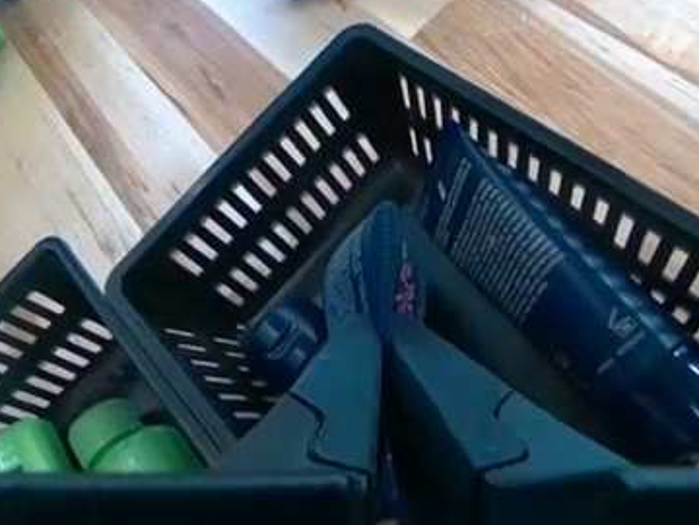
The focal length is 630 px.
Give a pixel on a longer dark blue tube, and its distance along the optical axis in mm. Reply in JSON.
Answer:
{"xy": [567, 306], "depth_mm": 160}

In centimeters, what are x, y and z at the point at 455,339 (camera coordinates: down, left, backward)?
(2.2, -3.1, -18.5)

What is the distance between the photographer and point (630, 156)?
0.666 feet

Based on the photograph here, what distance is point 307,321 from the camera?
18.5 centimetres

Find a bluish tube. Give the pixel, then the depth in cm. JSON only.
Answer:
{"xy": [381, 275], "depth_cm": 10.1}

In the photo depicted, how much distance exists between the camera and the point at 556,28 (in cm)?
22.8

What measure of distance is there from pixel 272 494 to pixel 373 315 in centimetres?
6.5

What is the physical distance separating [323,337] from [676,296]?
9.2cm

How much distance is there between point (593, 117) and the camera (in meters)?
0.212

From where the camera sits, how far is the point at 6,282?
194 mm

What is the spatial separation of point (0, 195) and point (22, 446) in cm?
13.6

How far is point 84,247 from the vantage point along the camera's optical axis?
26.2cm

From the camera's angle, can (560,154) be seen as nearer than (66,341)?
Yes

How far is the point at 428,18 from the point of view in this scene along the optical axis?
0.248 meters

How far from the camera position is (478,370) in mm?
82

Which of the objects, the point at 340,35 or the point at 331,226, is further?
the point at 331,226

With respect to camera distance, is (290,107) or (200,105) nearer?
(290,107)

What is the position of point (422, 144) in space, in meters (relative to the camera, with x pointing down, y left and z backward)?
(-0.040, -0.024, -0.211)

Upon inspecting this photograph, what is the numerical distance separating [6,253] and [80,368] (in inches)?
3.35
